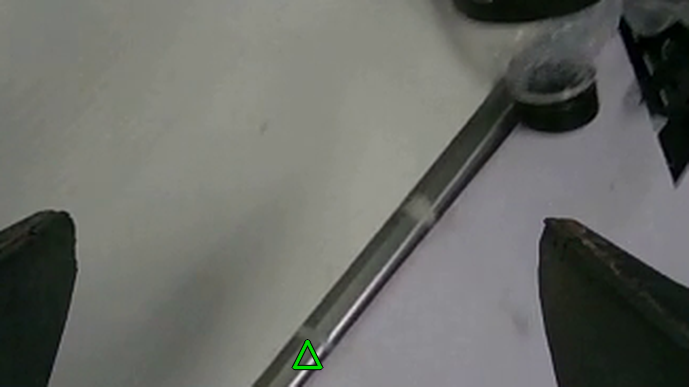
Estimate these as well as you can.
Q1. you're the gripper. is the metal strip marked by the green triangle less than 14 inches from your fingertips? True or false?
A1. True

